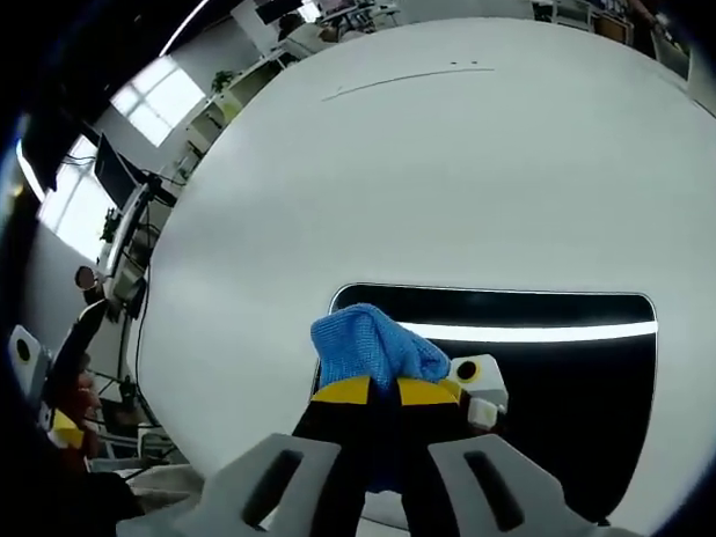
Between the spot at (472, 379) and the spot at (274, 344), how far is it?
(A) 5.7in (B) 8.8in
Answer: A
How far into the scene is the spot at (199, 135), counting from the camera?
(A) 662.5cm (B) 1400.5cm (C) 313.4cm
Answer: C
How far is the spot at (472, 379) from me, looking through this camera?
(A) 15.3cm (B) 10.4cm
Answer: B
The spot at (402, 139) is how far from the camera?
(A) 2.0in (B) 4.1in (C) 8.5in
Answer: C
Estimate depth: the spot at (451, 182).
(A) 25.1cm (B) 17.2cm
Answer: B
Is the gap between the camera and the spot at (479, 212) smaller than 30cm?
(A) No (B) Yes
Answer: B
